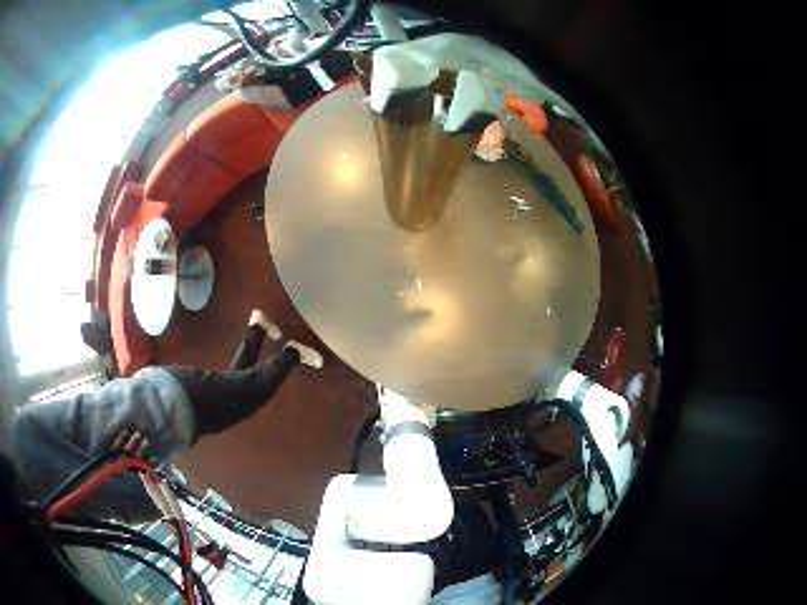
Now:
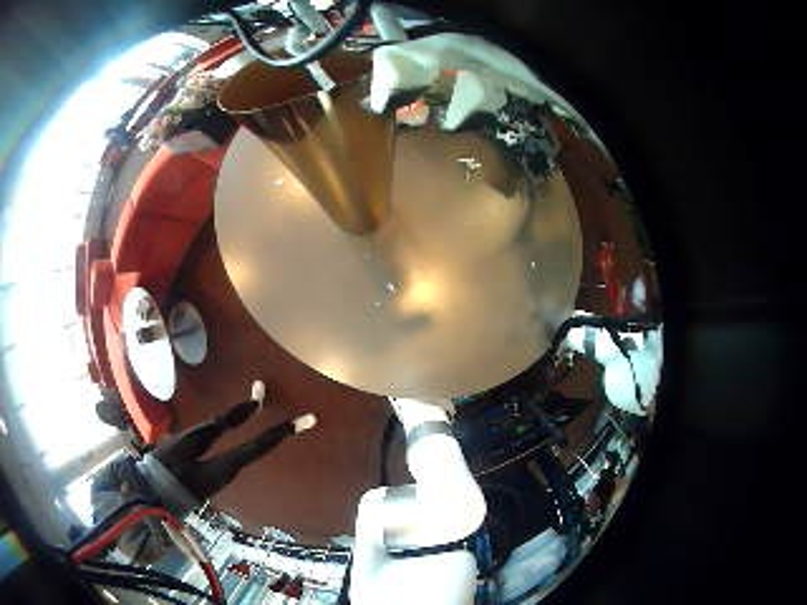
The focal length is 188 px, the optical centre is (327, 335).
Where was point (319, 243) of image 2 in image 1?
[363, 223]
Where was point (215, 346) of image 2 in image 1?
[217, 298]
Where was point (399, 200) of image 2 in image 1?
[448, 212]
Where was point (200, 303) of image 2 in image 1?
[216, 253]
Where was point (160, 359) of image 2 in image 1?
[161, 294]
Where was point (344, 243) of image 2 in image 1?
[387, 231]
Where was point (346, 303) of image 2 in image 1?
[371, 286]
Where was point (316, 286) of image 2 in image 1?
[348, 261]
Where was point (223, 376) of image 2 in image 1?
[215, 330]
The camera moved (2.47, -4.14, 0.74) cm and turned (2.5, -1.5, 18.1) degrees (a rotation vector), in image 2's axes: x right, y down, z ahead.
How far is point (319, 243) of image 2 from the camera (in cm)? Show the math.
Match in image 1: (363, 223)
Lens distortion: too large to triangulate
Depth ~ 31.9 cm
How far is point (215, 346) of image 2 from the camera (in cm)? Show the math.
Match in image 1: (217, 298)
Lens distortion: too large to triangulate
Depth ~ 147.8 cm
